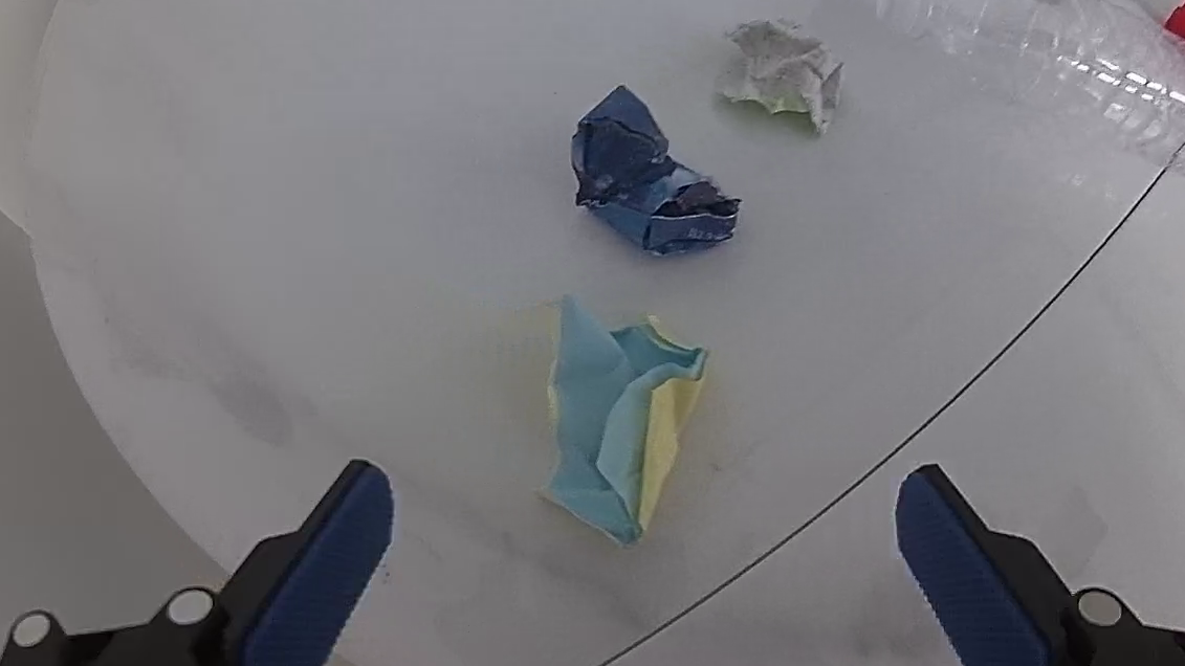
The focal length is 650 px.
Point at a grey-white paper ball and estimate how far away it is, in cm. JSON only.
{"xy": [781, 78], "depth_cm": 22.9}
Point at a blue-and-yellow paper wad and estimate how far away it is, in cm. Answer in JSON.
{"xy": [620, 420], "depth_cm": 16.8}
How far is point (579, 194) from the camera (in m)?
0.212
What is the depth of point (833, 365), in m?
0.200
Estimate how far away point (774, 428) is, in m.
0.191
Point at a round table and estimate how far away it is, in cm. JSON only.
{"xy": [341, 62], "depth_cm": 24.6}
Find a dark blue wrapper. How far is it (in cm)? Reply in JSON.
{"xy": [650, 177], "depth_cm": 20.2}
